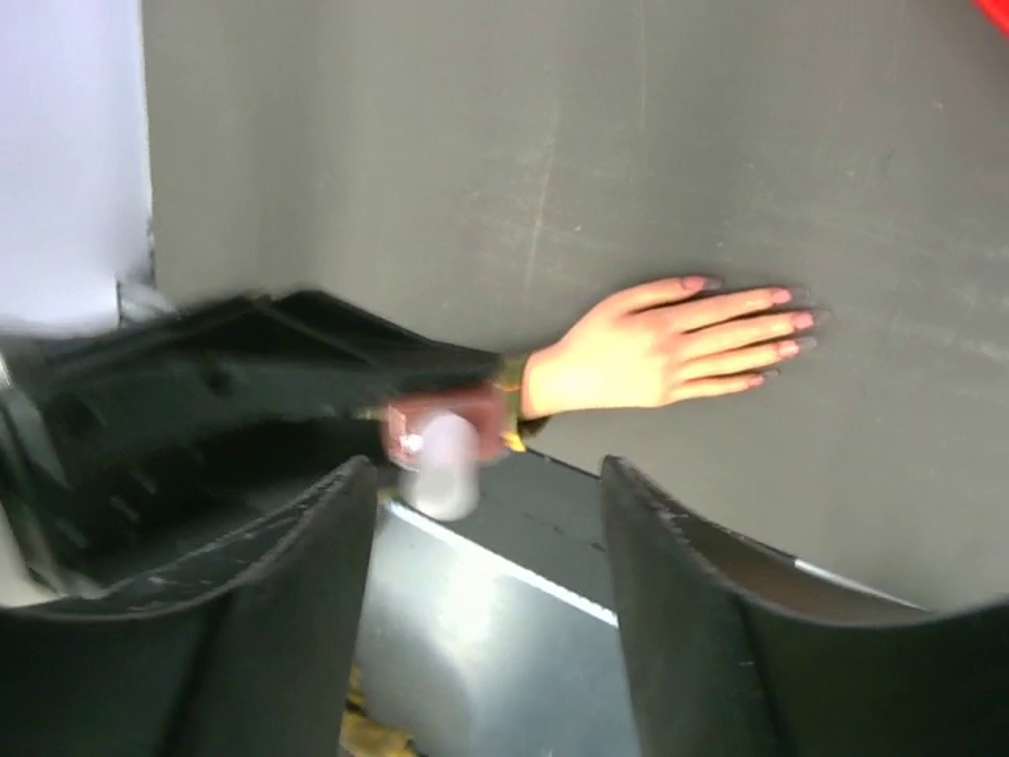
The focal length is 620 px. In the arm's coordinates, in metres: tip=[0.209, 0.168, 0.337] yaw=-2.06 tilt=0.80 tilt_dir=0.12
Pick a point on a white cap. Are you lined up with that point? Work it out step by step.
White cap: pixel (439, 488)
Where the gripper would land if lowered straight down: (730, 317)
Offset right in the picture ≈ -0.016 m
Offset up in the picture ≈ -0.010 m
Picture right, in the arm's axes = (cos(yaw), sin(yaw)) = (cos(-2.06), sin(-2.06)) = (-0.470, -0.883)
Picture up, in the arm's axes = (-sin(yaw), cos(yaw)) = (0.883, -0.470)
Move = offset right × picture right + offset up × picture up = -0.016 × (-0.470, -0.883) + (-0.010) × (0.883, -0.470) = (-0.001, 0.019) m
New position = tip + move = (0.209, 0.168) + (-0.001, 0.019) = (0.208, 0.187) m
Distance to move = √((-0.001)² + 0.019²) = 0.019 m
Lined up (within 0.02 m)? 0.019 < 0.02, so yes
